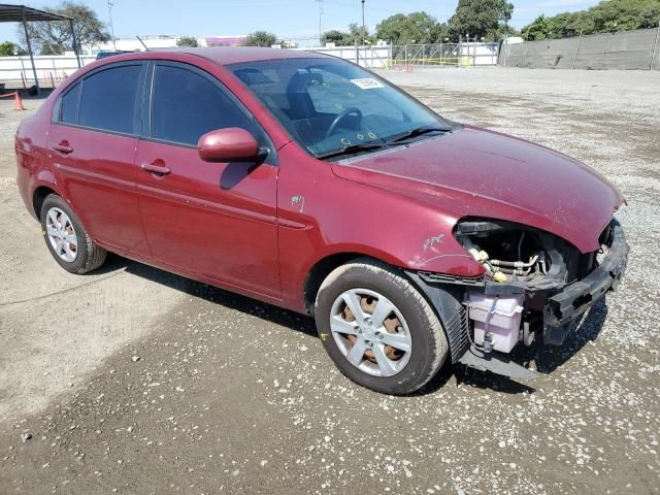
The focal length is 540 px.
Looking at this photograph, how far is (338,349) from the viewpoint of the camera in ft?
9.76

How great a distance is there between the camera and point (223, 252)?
129 inches

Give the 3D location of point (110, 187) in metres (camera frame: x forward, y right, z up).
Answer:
(3.78, -1.54, 0.42)

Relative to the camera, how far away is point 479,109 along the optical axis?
45.5 feet

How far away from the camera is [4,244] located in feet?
18.0

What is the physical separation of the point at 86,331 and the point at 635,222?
4944 millimetres

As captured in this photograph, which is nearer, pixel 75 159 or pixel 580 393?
pixel 580 393

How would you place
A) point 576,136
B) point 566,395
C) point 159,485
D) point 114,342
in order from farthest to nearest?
point 576,136
point 114,342
point 566,395
point 159,485

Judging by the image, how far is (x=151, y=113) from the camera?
354cm

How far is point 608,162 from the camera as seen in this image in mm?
7543

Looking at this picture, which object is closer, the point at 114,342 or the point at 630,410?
the point at 630,410

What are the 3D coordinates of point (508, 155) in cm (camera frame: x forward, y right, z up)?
(325, 108, 56)

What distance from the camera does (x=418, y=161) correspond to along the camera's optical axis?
9.70 feet

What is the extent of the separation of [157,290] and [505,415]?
2.84 m

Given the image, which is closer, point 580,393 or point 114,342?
point 580,393

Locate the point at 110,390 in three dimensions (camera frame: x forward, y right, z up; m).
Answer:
(3.06, -1.25, -0.81)

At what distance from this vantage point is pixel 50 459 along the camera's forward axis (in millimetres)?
2572

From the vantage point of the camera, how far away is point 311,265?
289 centimetres

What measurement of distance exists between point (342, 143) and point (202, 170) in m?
0.85

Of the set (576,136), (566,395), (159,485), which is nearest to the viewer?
(159,485)

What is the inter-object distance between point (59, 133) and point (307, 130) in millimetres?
2285

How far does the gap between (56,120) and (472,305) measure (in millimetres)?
3606

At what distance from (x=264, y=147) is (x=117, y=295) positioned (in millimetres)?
2073
